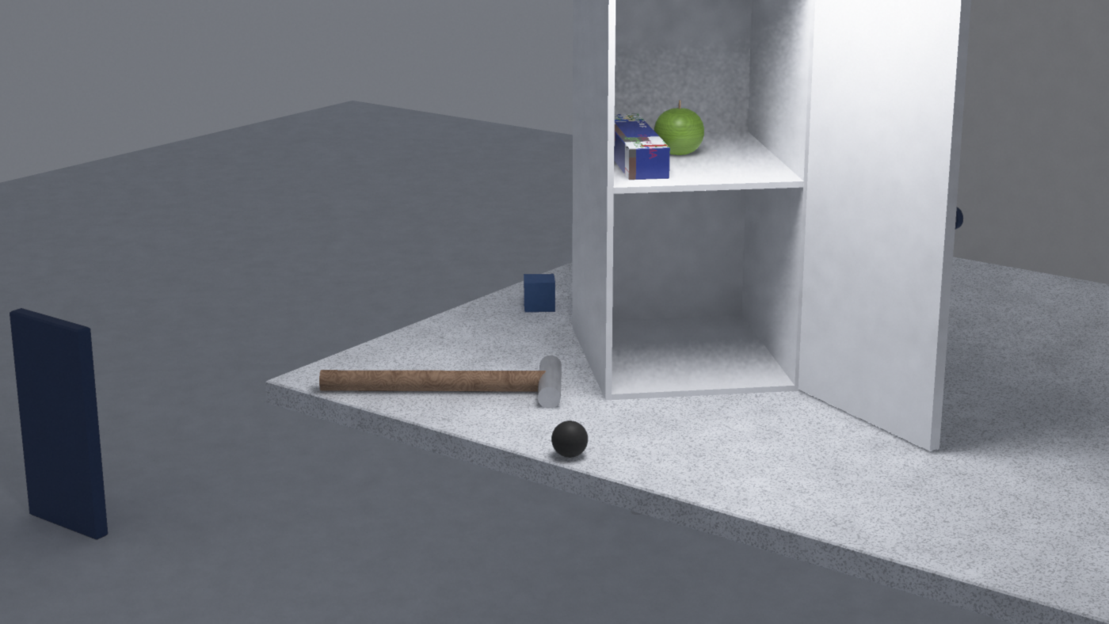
Looking at the cube near (539, 292) and the ball near (569, 439), the one further back is the cube.
The distance between the lens and pixel (628, 121) is 2.2 metres.
The box near (639, 149) and the hammer near (451, 381) are 0.4 metres apart.
